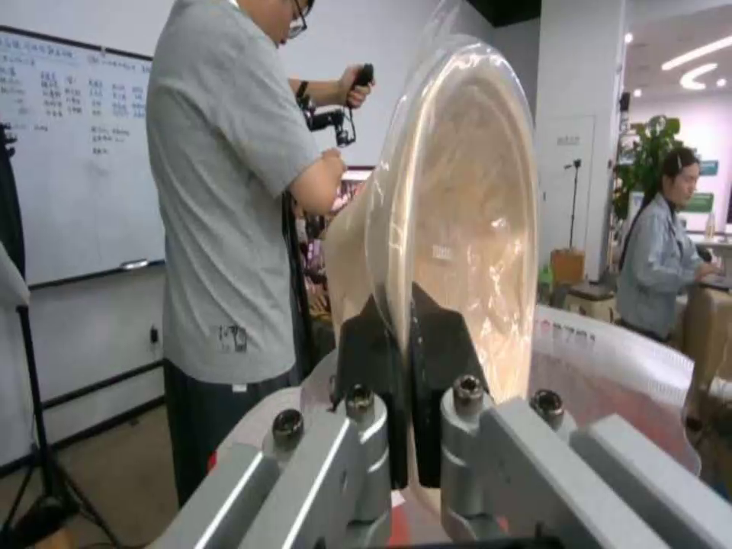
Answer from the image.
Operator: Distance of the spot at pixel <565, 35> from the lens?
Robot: 186.1in.
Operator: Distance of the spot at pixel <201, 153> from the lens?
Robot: 27.3in.
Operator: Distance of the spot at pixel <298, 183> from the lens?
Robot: 28.6in.
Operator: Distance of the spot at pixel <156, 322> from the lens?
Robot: 93.7in.
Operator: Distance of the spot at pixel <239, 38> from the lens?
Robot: 27.2in.
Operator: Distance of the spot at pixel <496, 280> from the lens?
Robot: 8.9in.
